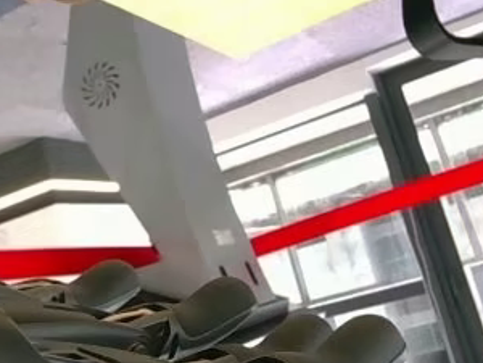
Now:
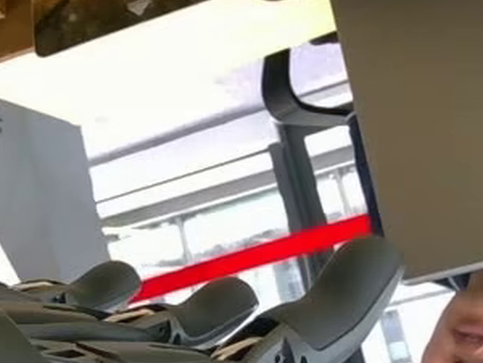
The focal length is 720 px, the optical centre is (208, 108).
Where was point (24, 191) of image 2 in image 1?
[146, 146]
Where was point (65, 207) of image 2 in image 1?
[187, 160]
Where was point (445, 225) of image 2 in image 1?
out of view
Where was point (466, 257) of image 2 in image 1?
out of view
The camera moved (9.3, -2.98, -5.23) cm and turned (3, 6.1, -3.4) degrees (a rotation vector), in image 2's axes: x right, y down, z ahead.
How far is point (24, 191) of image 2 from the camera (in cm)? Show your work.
Same point in image 1: (146, 146)
Lens distortion: small
Without the rotation = (146, 146) rotated by (-3, -6.1, 3.4) degrees = (64, 179)
Disparity in x = 64 - 24 = 40 px
Pixels from centre = 64 - 208 = -144 px
Depth = (focal length * move right - pixels from centre * move ahead) / disparity = (720 * 9.3 - (-144) * (-5.23)) / 40 = (6696 - 753.12) / 40 = 5942.88 / 40 = 148.6 cm
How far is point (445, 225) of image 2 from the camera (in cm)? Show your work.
Same point in image 1: out of view, so can't triangulate
Estimated depth ~ 31.7 cm
